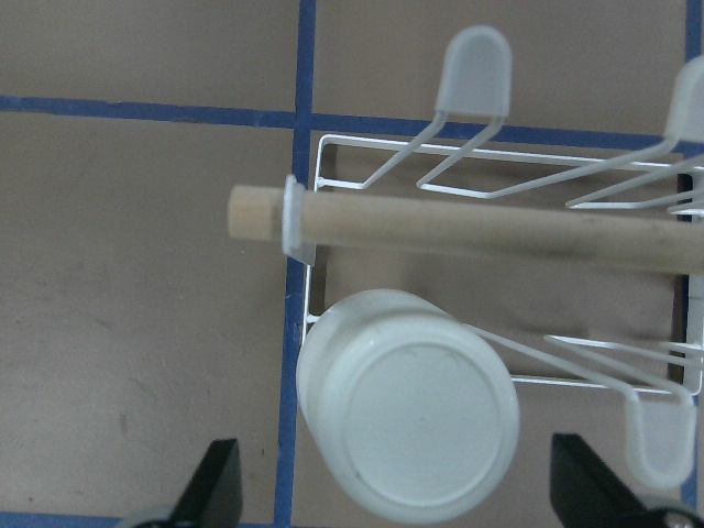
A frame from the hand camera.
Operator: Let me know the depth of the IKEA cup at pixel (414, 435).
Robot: Its depth is about 5.4 inches.
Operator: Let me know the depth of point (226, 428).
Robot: Its depth is about 11.4 inches.
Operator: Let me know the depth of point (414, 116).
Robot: Its depth is about 11.8 inches.
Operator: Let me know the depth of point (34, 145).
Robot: Its depth is about 11.5 inches.
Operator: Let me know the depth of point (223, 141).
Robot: Its depth is about 11.7 inches.
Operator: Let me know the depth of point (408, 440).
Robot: Its depth is about 5.4 inches.
